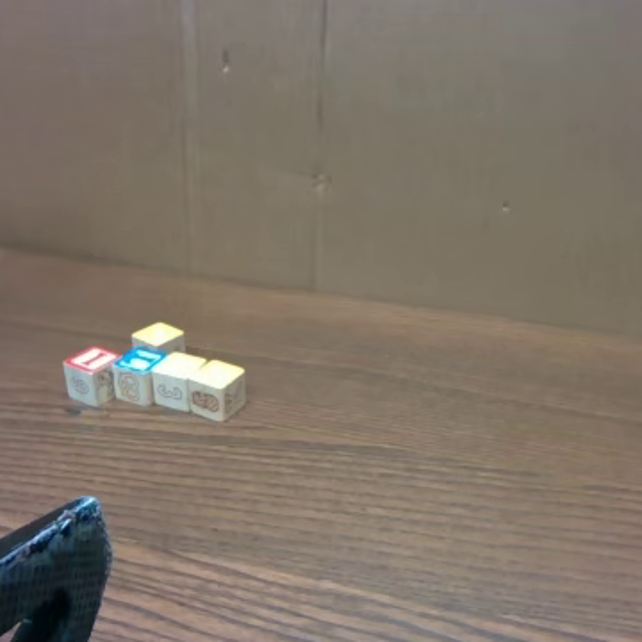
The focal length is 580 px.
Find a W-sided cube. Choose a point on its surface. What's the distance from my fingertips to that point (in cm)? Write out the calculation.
Where the fingertips would meet: pixel (382, 530), depth ≈ 9.5 cm
W-sided cube: pixel (86, 366), depth ≈ 41.8 cm
Ahead = object depth - fingertip depth = 41.8 - 9.5 = 32.3 cm
Right of the fingertips ≈ -21.5 cm
Down from the fingertips ≈ 0.0 cm
Total distance = √(ahead² + right² + down²) = √(32.3² + (-21.5)² + 0.0²) = 38.8 cm
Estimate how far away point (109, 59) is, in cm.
58.9
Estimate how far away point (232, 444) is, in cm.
39.9
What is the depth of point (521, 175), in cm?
56.4
